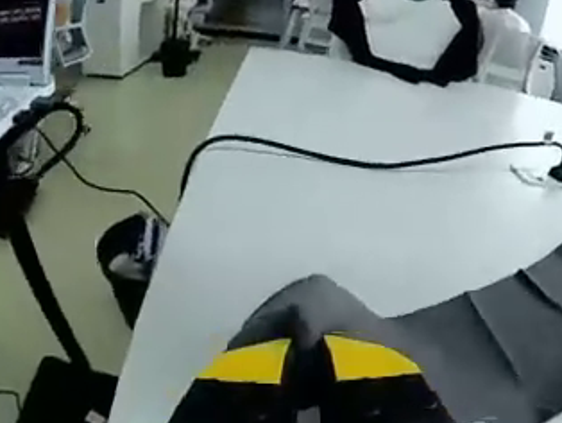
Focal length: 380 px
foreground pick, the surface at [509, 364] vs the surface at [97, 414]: the surface at [509, 364]
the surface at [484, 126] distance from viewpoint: 64.6cm
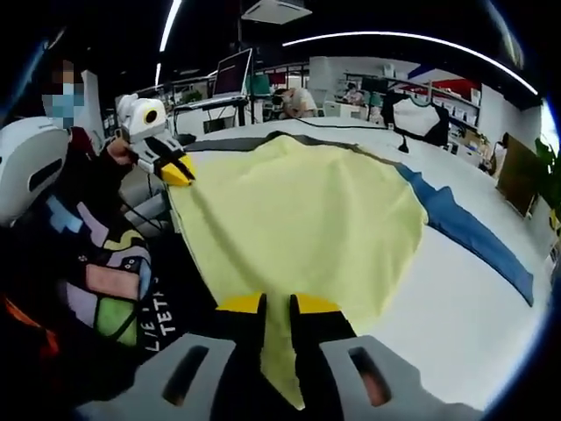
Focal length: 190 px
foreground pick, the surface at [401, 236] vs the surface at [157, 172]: the surface at [401, 236]
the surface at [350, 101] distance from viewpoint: 365.2cm
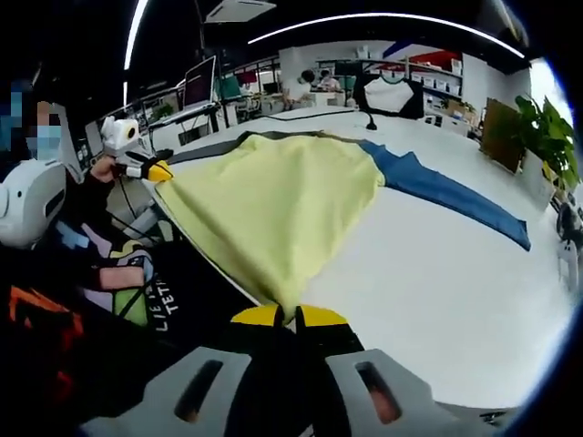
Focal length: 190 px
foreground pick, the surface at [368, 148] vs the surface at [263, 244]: the surface at [263, 244]
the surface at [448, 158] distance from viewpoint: 35.5cm
